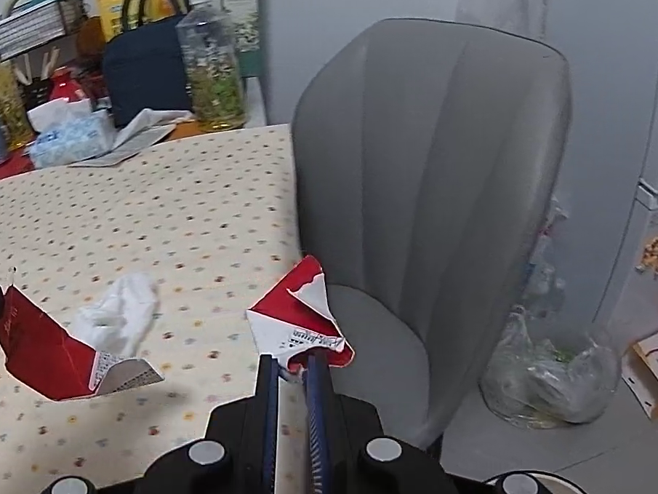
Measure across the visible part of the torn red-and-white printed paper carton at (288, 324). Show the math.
Real size ≈ 3.0 cm
Endpoints: (254, 338), (330, 309)
Apparent size = √((330 − 254)² + (338 − 309)²) = 81 px
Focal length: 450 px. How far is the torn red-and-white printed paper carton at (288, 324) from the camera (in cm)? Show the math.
Depth = focal length × real size ÷ apparent size = 450 × 3.0 ÷ 81 = 16.7 cm
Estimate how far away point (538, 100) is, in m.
0.408
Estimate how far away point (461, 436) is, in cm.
95.4
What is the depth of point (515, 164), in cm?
42.3
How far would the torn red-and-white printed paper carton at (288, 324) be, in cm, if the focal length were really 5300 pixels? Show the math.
Depth = focal length × real size ÷ apparent size = 5300 × 3.0 ÷ 81 = 196.3 cm
